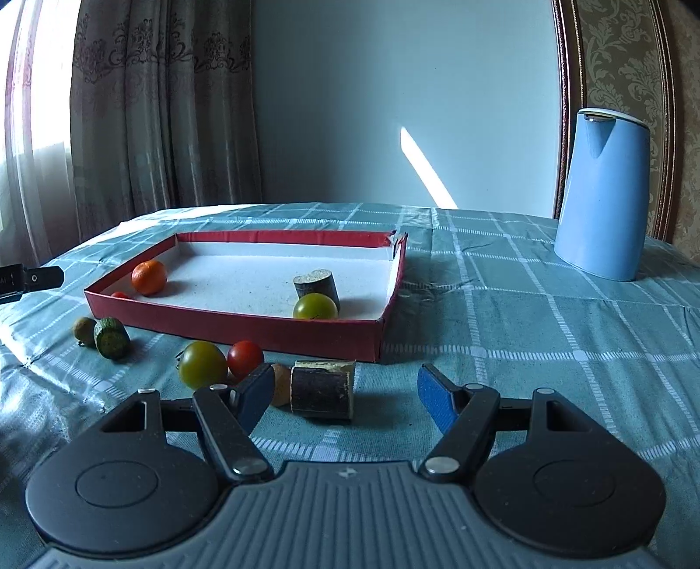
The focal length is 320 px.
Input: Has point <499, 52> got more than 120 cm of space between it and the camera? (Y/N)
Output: N
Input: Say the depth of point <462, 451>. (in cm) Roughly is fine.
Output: 6 cm
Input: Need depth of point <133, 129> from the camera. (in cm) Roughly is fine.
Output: 80 cm
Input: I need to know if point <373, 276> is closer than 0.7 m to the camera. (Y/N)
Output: Y
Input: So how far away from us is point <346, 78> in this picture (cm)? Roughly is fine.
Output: 105 cm
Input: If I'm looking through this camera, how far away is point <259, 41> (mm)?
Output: 1109 mm
